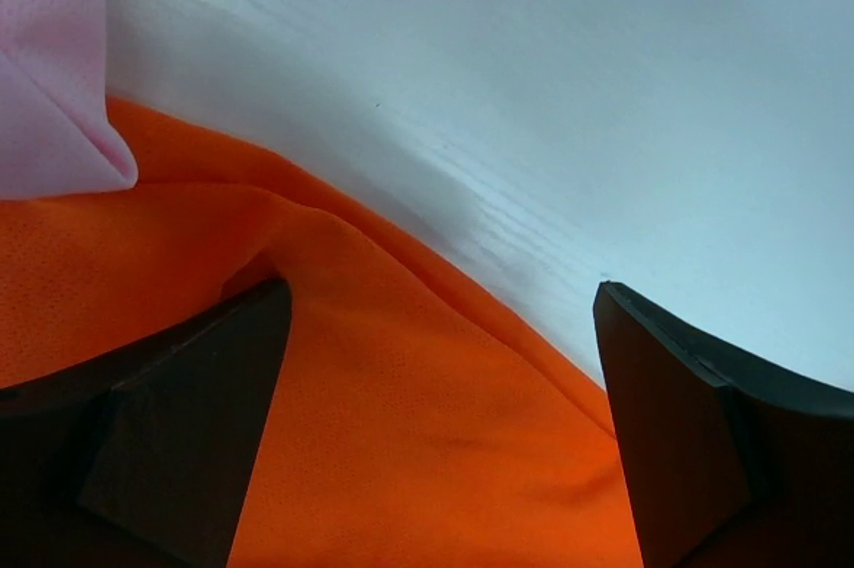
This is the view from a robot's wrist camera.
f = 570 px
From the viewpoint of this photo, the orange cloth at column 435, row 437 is 177 mm away.
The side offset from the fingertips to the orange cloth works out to 2 mm left.
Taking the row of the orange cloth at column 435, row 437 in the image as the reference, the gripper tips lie above it.
